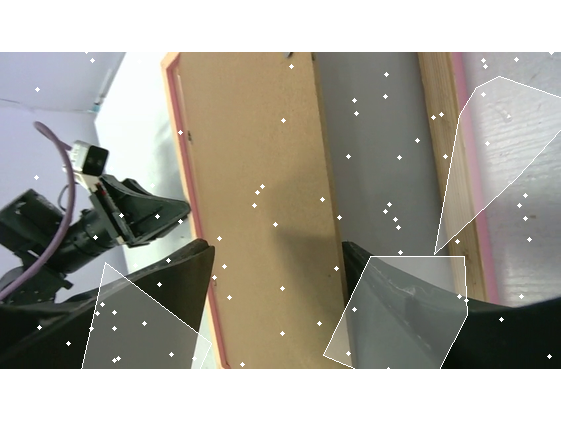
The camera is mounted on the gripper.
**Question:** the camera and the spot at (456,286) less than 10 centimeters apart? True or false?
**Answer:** false

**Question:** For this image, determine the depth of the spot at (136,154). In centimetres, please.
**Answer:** 57.8

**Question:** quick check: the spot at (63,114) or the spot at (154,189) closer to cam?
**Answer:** spot at (154,189)

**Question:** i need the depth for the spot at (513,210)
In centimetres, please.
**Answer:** 15.2

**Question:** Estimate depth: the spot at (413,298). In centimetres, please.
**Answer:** 7.1

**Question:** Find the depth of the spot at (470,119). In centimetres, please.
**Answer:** 15.8

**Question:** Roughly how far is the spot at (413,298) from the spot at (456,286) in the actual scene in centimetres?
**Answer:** 11.4

